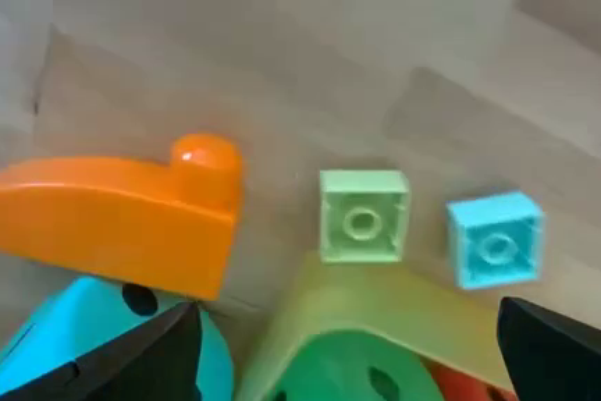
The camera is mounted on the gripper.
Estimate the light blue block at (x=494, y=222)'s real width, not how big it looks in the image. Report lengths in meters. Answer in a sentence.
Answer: Measured across, the light blue block at (x=494, y=222) comes to 0.036 meters.
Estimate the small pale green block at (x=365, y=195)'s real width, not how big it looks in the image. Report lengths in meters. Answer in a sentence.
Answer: Measured across, the small pale green block at (x=365, y=195) comes to 0.033 meters.
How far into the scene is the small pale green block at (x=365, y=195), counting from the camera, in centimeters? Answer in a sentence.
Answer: In this image, the depth of the small pale green block at (x=365, y=195) is roughly 17.2 centimeters.
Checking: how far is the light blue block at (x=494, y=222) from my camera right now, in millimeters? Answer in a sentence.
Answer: From the viewpoint of this photo, the light blue block at (x=494, y=222) is 176 millimeters away.
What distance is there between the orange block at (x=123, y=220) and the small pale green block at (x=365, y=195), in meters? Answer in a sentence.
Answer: The actual distance between the orange block at (x=123, y=220) and the small pale green block at (x=365, y=195) is close to 0.088 meters.
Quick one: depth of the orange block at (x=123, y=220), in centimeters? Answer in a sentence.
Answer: The distance between the lens and the orange block at (x=123, y=220) is 16.1 centimeters.
